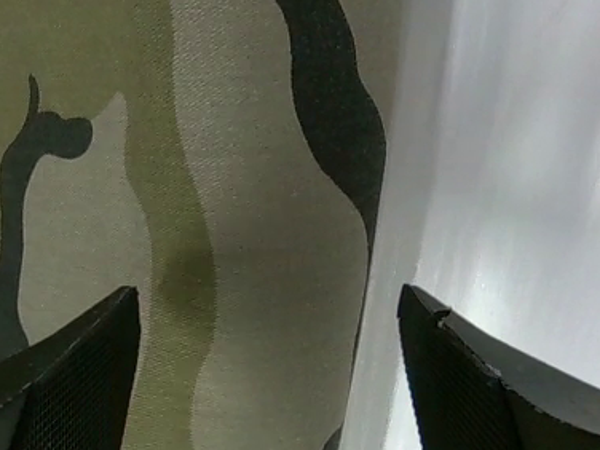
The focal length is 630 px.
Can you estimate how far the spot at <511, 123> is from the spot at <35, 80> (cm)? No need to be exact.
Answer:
13 centimeters
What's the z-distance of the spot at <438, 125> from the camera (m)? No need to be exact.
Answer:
0.17 meters
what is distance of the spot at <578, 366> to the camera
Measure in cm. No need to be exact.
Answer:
18 centimeters
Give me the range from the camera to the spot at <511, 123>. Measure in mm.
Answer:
165 millimeters
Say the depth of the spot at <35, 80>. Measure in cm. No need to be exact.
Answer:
17 centimeters
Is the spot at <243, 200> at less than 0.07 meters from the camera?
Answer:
No
